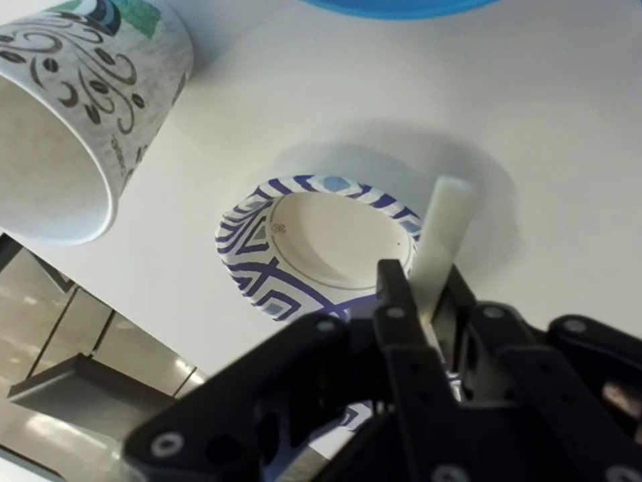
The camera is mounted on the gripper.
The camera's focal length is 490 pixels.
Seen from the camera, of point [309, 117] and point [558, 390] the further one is point [309, 117].
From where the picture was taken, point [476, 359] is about 12 centimeters away.
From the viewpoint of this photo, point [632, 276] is 31 centimeters away.
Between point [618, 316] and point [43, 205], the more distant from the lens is point [618, 316].
